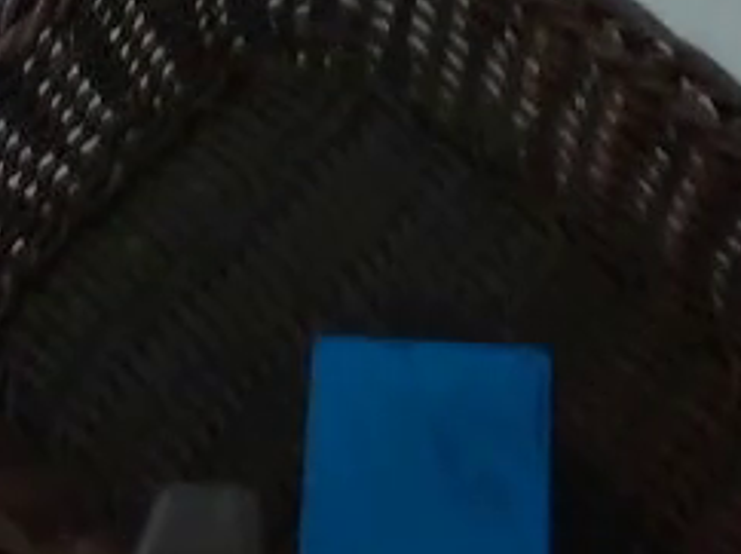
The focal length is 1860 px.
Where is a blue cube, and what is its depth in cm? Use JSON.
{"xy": [424, 524], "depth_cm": 37.1}
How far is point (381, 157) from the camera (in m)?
0.467
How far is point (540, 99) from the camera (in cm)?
44.8
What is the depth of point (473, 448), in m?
0.378
